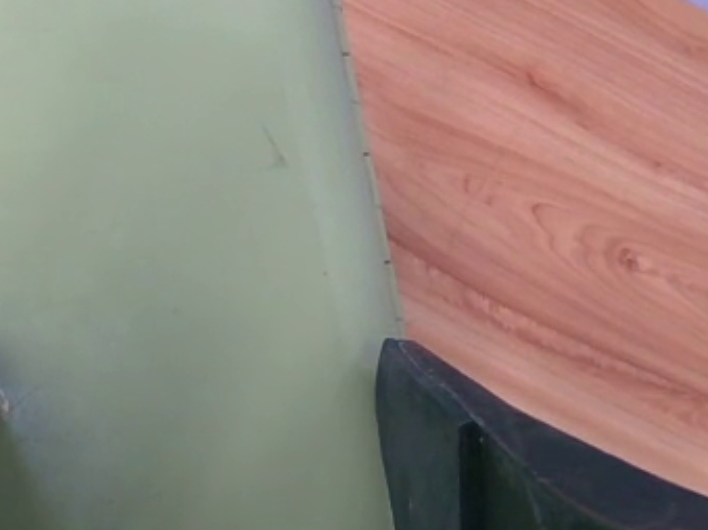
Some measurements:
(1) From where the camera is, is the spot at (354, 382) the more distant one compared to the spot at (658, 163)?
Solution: no
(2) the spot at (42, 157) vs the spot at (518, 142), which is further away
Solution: Farther: the spot at (518, 142)
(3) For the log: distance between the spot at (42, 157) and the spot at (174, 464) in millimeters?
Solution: My estimate is 59 millimetres.
